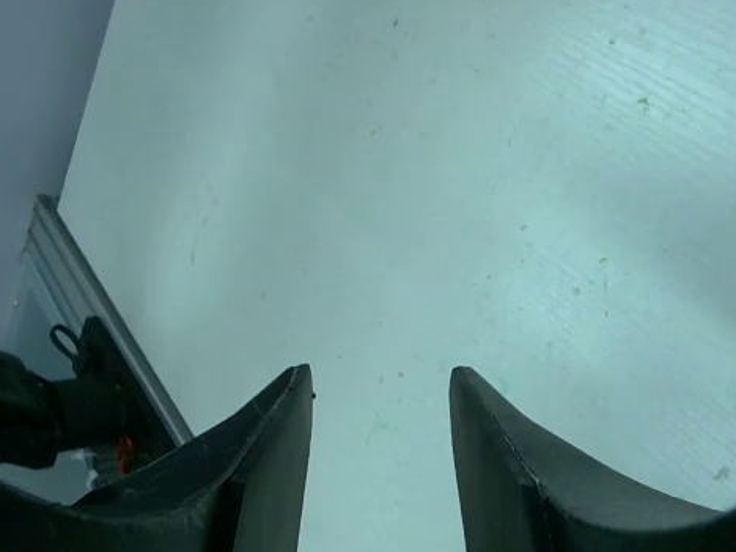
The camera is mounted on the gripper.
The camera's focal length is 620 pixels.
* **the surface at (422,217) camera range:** 34.9 centimeters
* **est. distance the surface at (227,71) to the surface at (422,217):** 22.6 centimeters
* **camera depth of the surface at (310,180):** 41.3 centimeters
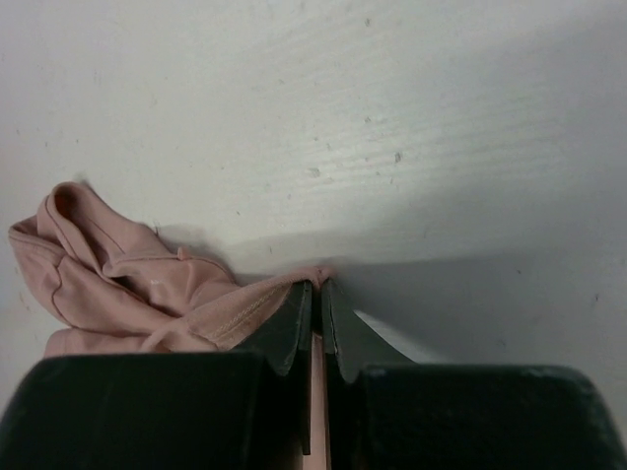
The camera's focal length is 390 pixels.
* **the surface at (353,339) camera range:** 8.6 centimeters
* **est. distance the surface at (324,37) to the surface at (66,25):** 16.6 centimeters
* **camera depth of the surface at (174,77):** 17.5 centimeters
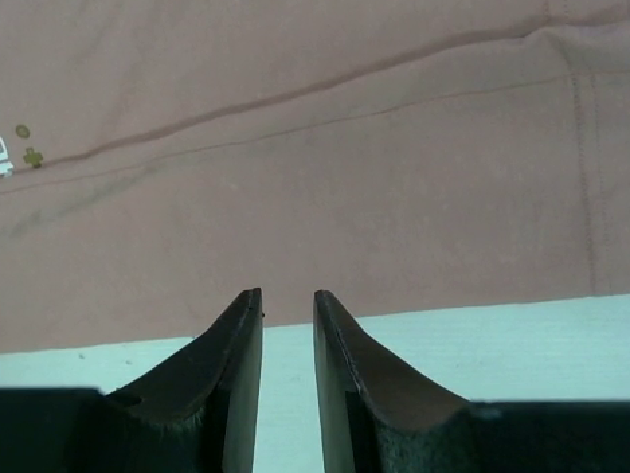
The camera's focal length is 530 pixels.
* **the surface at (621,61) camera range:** 19.8 centimeters
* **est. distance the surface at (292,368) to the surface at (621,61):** 20.6 centimeters
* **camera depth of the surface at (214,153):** 24.3 centimeters
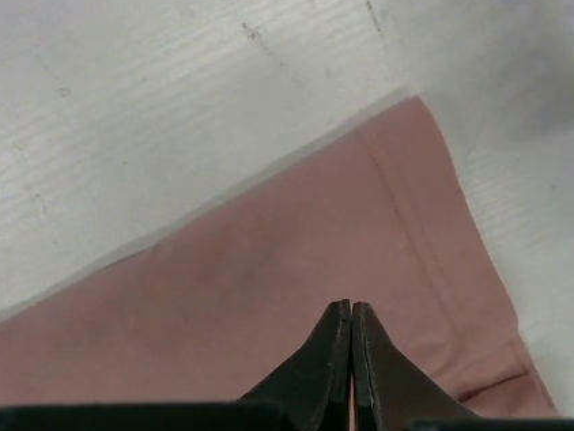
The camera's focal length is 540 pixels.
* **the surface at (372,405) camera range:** 7.5 centimeters
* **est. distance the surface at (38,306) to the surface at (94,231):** 3.7 centimeters
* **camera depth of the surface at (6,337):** 21.4 centimeters
